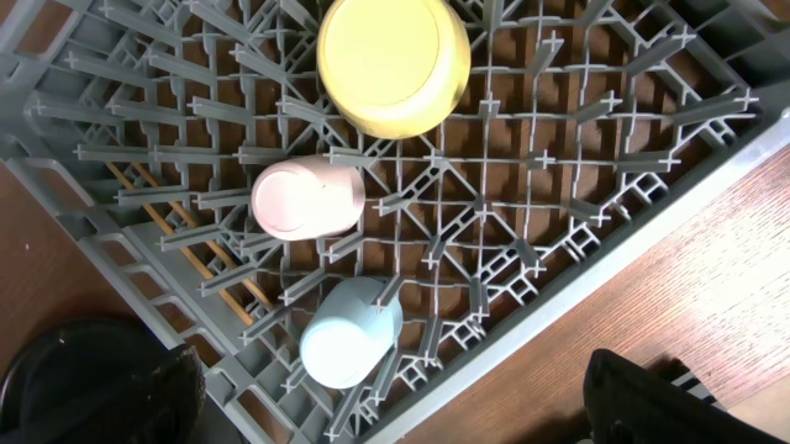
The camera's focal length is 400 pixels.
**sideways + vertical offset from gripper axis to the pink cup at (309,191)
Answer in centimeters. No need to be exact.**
6 to the left, 3 down

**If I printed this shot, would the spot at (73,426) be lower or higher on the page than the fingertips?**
lower

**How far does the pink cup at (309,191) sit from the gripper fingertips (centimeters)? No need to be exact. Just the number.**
21

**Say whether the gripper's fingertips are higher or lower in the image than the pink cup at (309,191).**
lower

